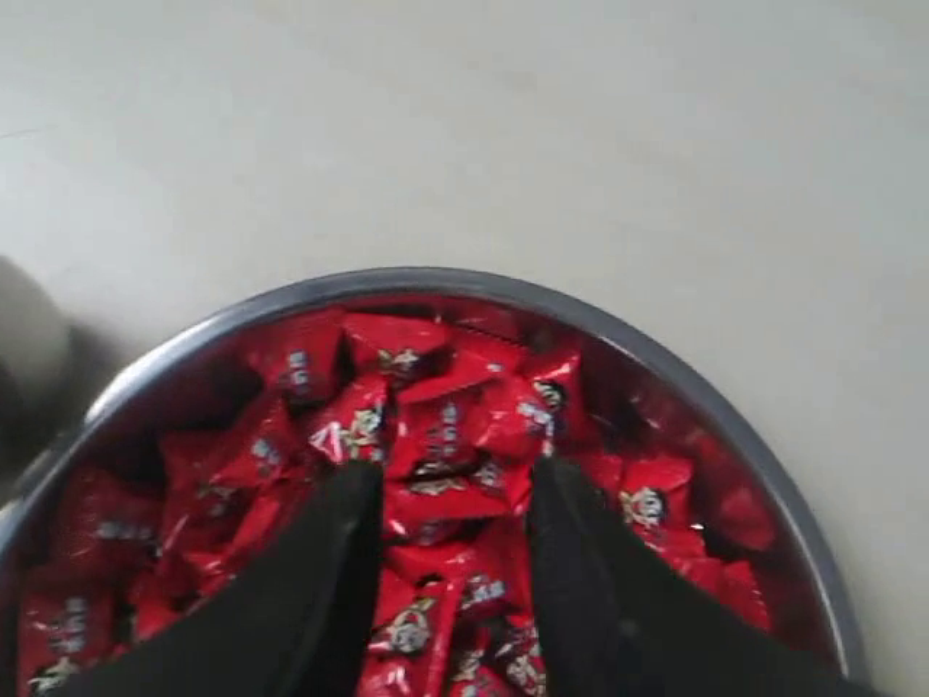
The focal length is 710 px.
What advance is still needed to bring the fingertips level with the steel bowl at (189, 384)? 3.1 inches
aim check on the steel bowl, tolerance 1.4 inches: nope
